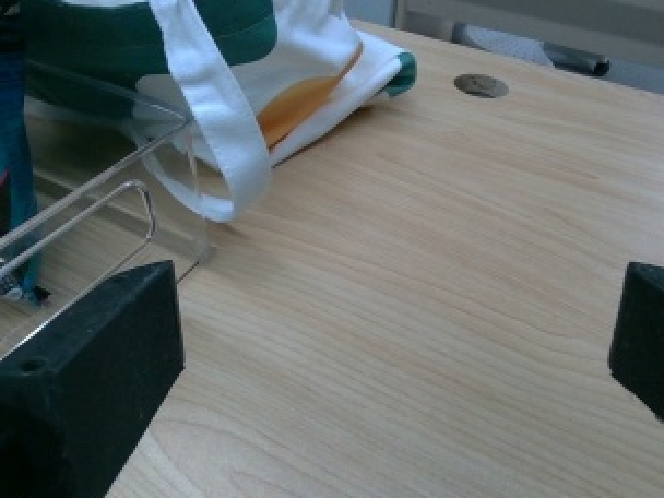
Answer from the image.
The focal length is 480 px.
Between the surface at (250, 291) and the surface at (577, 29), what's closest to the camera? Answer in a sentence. Pretty sure it's the surface at (250, 291).
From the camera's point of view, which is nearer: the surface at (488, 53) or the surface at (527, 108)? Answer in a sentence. The surface at (527, 108) is nearer the lens.
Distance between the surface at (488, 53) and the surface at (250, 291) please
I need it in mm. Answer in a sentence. I get 387 millimeters.
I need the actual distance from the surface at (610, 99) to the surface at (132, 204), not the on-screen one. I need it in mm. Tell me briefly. Just about 404 millimeters.
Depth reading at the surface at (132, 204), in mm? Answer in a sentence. The camera is 281 millimeters from the surface at (132, 204).
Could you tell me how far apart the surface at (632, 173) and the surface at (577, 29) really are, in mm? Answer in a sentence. I get 1114 millimeters.
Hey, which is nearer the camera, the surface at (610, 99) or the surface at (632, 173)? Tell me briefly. Looks like the surface at (632, 173).
